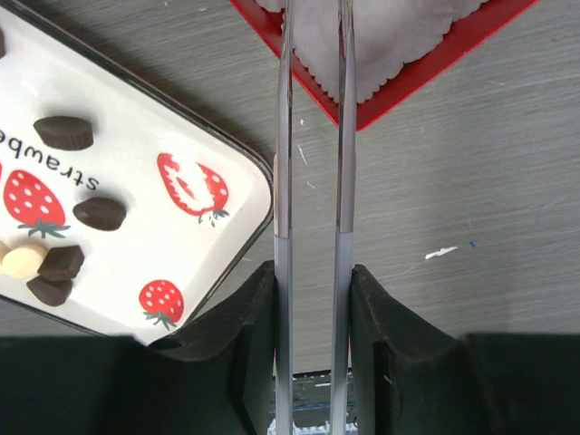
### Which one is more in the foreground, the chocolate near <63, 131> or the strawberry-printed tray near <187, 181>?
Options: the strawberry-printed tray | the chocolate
the chocolate

